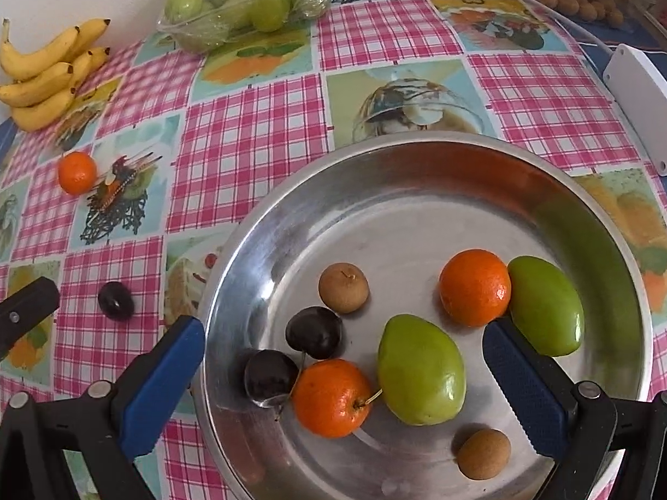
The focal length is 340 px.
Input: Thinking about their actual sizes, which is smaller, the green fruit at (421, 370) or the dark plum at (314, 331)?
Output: the dark plum
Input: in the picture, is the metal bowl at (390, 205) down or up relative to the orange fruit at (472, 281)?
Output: up
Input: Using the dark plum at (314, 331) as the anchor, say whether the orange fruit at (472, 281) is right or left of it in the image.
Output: right
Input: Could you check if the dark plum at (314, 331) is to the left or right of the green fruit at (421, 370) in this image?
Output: left
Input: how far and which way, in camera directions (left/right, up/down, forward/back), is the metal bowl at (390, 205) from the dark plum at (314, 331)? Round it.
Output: 4 centimeters right, 6 centimeters up, 4 centimeters forward
